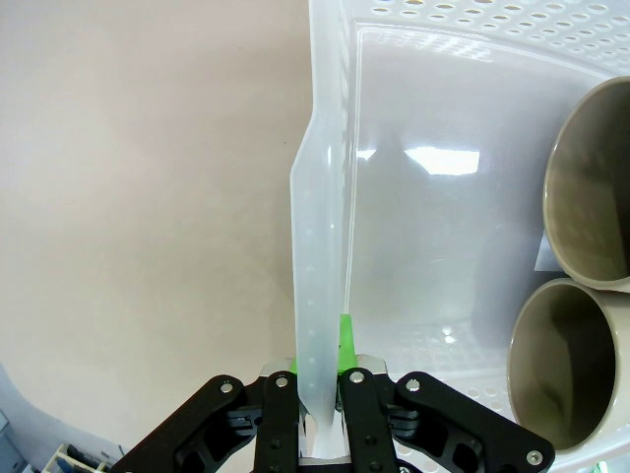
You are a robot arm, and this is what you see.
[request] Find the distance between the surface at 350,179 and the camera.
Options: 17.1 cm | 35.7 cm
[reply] 17.1 cm
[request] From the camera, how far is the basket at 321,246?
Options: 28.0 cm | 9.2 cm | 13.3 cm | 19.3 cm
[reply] 9.2 cm
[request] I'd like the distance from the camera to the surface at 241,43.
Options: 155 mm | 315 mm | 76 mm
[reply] 155 mm
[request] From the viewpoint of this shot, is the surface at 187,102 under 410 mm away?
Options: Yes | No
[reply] Yes
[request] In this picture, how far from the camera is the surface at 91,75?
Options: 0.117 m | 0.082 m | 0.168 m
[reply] 0.168 m
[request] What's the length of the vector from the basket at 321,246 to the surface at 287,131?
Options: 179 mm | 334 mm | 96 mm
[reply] 96 mm
